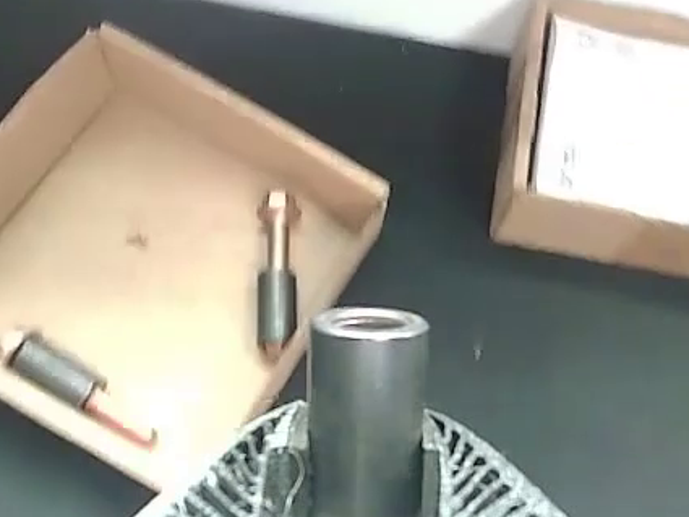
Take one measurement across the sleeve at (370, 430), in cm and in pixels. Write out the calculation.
Actual span ≈ 1.7 cm
Endpoints: (311, 428), (421, 432)
Span in the image = √((421 − 311)² + (432 − 428)²) = 110 px
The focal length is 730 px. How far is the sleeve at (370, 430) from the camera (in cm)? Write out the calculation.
Depth = focal length × actual span / span in the image = 730 × 1.7 / 110 = 11.3 cm
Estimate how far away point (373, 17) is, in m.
0.418
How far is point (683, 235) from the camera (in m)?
0.352
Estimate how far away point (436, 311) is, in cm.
36.3
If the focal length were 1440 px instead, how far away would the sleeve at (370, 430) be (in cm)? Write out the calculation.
Depth = focal length × actual span / span in the image = 1440 × 1.7 / 110 = 22.3 cm
